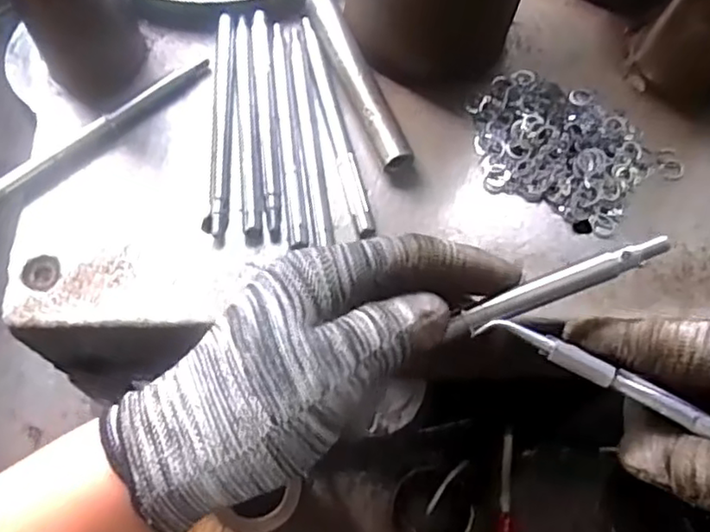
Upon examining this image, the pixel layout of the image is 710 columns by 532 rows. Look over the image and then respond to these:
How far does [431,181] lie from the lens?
41.9 cm

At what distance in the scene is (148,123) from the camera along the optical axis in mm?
419

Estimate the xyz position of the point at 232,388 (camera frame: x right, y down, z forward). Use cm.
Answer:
(-4.3, 4.3, 23.5)

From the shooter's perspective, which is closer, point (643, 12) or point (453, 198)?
point (453, 198)

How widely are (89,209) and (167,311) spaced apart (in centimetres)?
8.3

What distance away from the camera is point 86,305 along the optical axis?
37.3 cm

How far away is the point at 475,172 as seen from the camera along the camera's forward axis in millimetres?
422

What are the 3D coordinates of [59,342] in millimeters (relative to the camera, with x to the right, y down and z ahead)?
(-189, 49, 419)

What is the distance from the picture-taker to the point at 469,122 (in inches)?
17.21

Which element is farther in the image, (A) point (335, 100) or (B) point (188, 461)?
(A) point (335, 100)

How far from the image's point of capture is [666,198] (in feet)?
1.387

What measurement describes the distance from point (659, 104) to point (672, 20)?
5.3 cm

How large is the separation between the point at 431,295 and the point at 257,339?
73mm

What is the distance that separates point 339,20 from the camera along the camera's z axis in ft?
1.446

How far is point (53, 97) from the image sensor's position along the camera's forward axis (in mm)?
431

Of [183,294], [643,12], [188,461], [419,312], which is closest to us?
[188,461]

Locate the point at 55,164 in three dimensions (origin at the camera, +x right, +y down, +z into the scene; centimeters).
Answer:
(-18.1, -6.1, 39.7)

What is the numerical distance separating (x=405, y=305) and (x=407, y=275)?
12mm

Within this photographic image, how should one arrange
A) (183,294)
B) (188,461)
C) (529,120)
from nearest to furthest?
1. (188,461)
2. (183,294)
3. (529,120)

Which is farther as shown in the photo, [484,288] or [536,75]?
[536,75]

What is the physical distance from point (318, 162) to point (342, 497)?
1.561 feet

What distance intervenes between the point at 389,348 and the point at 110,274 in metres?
0.206

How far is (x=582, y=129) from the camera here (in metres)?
0.423
